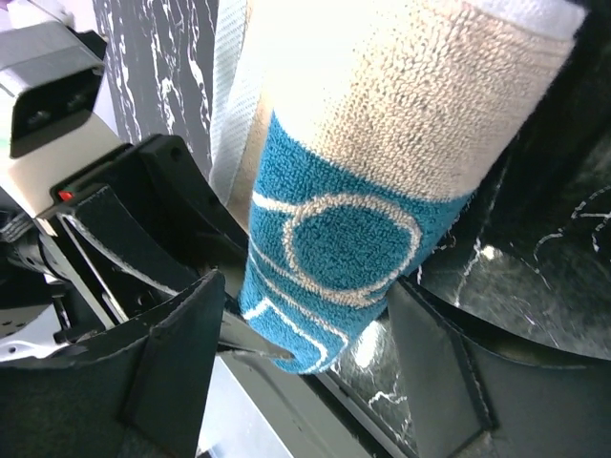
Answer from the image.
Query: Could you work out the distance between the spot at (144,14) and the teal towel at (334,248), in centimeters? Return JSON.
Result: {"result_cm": 37.6}
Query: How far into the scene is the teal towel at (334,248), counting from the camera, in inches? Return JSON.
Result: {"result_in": 4.9}
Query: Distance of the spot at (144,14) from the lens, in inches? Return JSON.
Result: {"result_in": 14.6}
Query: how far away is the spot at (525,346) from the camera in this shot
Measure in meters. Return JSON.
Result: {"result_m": 0.076}
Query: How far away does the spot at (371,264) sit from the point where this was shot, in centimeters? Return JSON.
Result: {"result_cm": 12.6}
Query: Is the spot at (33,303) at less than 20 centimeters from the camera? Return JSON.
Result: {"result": false}
